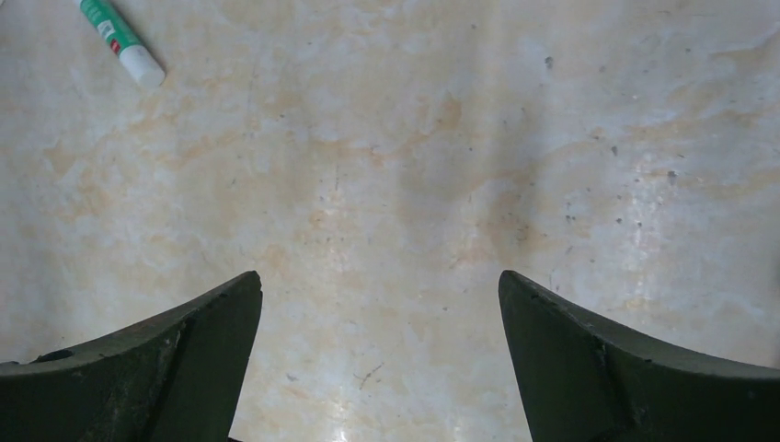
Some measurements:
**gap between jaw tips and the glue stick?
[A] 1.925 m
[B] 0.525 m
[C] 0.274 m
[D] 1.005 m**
C

